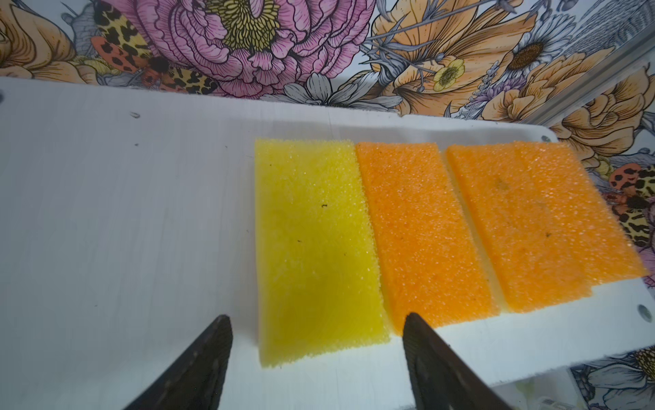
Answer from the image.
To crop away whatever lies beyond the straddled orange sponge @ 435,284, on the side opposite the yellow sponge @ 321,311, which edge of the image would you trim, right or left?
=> right
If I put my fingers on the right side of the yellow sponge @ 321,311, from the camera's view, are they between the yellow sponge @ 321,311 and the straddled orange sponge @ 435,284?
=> yes
